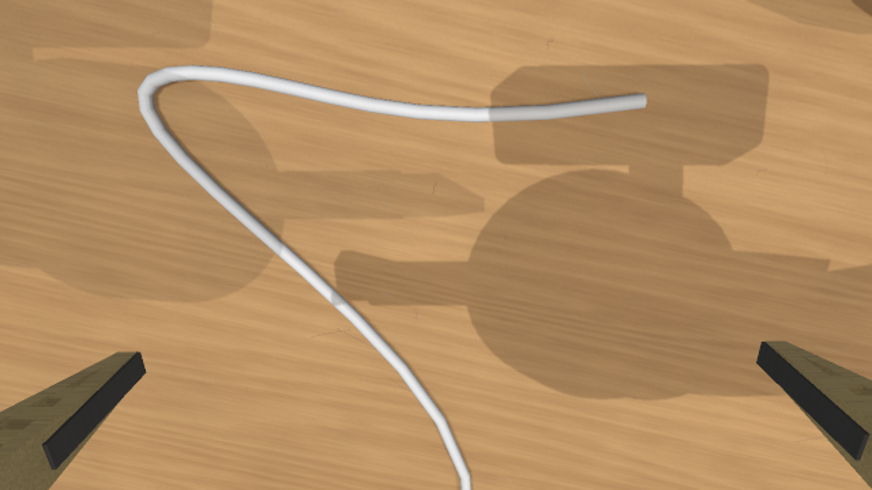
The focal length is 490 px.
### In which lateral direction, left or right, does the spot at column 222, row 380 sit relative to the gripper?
Left, I think.

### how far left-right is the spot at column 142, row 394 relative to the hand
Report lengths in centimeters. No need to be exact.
Should be 12 cm to the left.

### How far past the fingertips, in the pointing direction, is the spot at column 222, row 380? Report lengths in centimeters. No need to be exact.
8 cm along the approach axis.

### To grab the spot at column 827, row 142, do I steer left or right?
The answer is right.

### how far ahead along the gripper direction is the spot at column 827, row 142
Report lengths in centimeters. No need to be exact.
Looks like 7 cm.

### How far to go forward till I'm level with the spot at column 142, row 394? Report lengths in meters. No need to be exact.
The spot at column 142, row 394 is 0.09 m ahead.

